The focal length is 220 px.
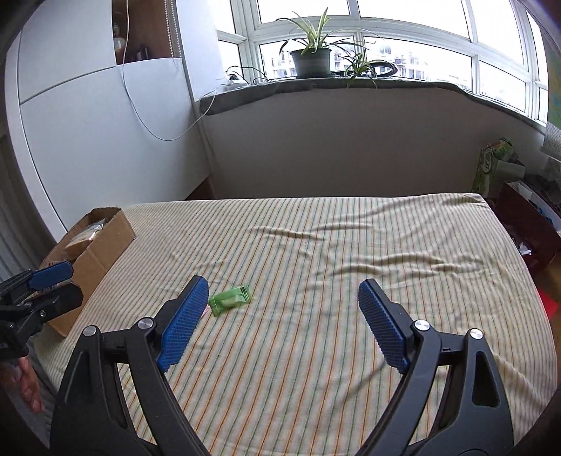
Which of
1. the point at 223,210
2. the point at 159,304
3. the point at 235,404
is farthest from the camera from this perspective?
the point at 223,210

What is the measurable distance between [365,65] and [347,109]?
0.522ft

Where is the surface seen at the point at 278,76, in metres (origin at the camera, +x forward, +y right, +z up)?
(1.183, -0.021, 0.948)

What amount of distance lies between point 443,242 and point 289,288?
205mm

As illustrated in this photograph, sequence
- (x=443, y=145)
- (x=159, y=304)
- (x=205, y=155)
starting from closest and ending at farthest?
(x=159, y=304) < (x=443, y=145) < (x=205, y=155)

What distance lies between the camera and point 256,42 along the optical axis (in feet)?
3.374

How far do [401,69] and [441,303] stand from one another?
1.453 m

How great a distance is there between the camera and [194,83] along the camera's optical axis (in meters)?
0.651

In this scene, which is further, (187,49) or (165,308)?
(187,49)

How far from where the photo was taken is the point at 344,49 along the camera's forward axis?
0.494m

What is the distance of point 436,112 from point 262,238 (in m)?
0.670

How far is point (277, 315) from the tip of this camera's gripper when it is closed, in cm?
8.4

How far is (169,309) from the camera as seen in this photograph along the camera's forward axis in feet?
0.249

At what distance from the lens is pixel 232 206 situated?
358 millimetres

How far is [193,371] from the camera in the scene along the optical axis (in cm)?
14.9

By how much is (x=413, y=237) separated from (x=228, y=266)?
23.6cm

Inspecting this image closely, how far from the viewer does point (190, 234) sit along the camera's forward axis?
31.6 cm

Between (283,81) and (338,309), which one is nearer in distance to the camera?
(338,309)

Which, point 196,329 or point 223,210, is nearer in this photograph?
point 196,329

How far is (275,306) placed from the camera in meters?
0.202

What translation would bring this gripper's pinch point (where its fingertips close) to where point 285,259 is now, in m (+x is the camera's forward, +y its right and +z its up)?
(0.122, 0.003, -0.008)

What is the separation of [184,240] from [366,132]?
597 millimetres

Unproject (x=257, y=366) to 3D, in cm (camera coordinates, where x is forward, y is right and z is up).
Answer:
(15.2, -2.0, -12.2)

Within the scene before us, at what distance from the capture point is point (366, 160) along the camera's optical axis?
0.658 metres

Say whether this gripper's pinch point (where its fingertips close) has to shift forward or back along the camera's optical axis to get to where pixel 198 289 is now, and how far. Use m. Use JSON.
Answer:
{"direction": "back", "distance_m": 0.033}

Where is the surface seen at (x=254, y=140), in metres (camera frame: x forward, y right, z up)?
(0.714, -0.097, 0.285)

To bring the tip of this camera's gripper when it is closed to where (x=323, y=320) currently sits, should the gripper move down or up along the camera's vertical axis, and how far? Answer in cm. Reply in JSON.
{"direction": "down", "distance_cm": 5.5}
